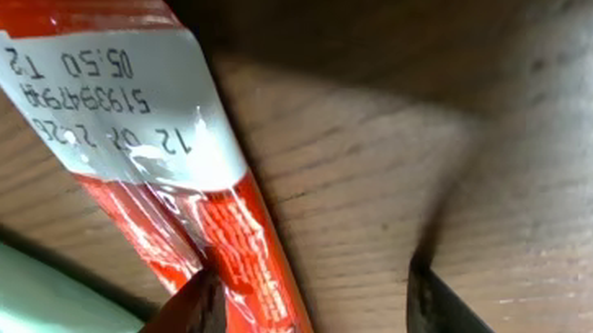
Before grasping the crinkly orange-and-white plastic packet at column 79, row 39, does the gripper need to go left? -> yes
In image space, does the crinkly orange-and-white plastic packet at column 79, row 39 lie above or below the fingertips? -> above
